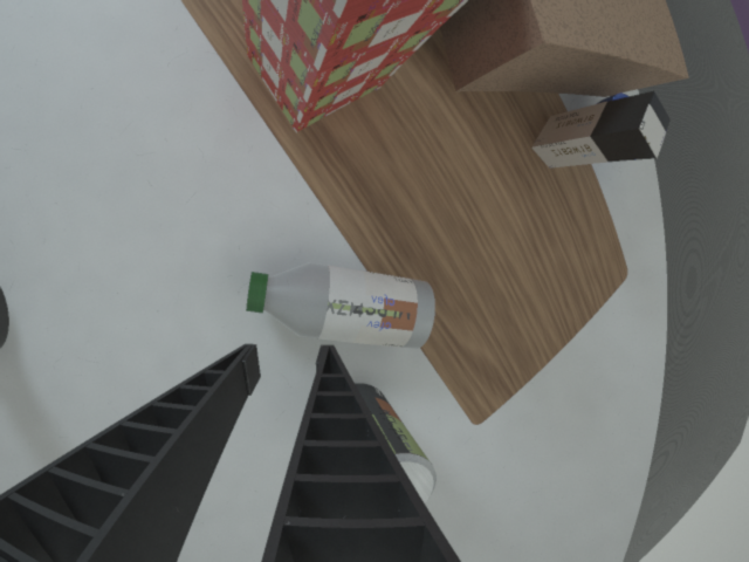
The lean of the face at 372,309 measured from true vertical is 79 deg.
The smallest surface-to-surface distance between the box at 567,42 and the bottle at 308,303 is 18.0cm.
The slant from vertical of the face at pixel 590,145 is 0 deg.
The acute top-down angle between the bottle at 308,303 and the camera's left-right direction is 11 deg.
